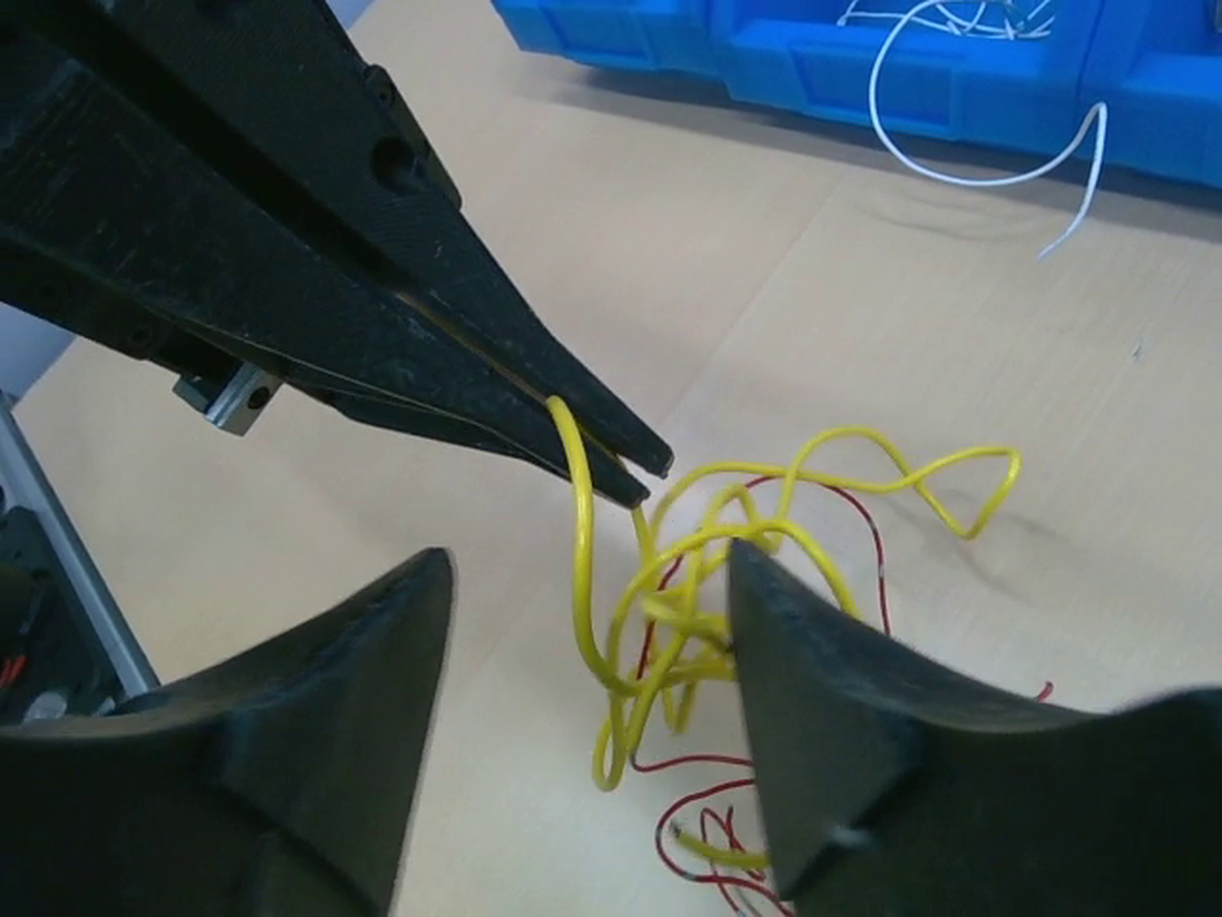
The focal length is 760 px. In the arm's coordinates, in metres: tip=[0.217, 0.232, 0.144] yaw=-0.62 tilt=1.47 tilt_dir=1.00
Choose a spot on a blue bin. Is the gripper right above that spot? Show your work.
Blue bin: at (1156, 56)
Where the gripper would land: (761, 715)
Offset right in the picture ≈ 0.160 m
Offset up in the picture ≈ 0.161 m
Picture right, in the arm's axes = (cos(yaw), sin(yaw)) = (cos(-0.62), sin(-0.62)) = (0.814, -0.581)
Picture up, in the arm's axes = (-sin(yaw), cos(yaw)) = (0.581, 0.814)
Move = offset right · picture right + offset up · picture up = 0.160 · (0.814, -0.581) + 0.161 · (0.581, 0.814) = (0.224, 0.038) m
New position = tip + move = (0.217, 0.232) + (0.224, 0.038) = (0.441, 0.270) m
Length of the move = √(0.224² + 0.038²) = 0.227 m
Lined up (within 0.02 m)? 0.227 ≥ 0.02, so no
